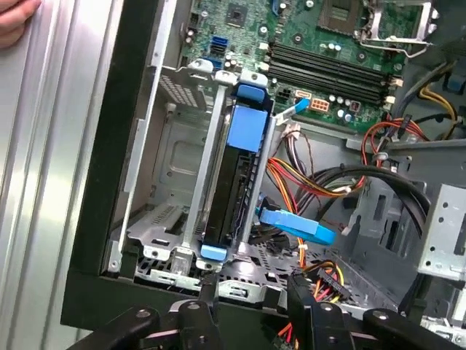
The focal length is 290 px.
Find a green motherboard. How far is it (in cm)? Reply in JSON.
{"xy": [300, 41], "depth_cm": 32.9}
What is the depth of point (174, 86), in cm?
24.1
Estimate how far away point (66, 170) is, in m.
0.346
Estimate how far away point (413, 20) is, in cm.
33.2
